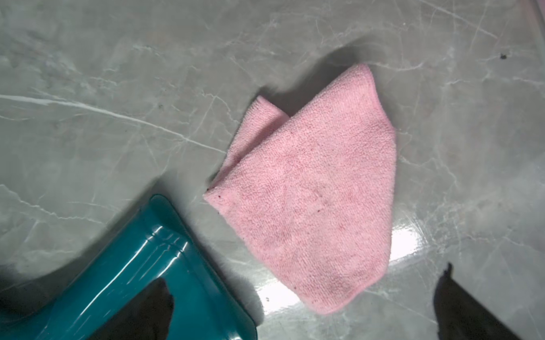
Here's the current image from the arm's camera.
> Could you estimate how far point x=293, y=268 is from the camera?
250 mm
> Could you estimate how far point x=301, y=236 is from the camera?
240 mm
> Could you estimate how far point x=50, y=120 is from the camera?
293 mm
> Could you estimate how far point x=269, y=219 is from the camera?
246 mm
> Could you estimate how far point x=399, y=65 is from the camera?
224 mm
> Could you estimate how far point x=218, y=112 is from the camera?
261 mm
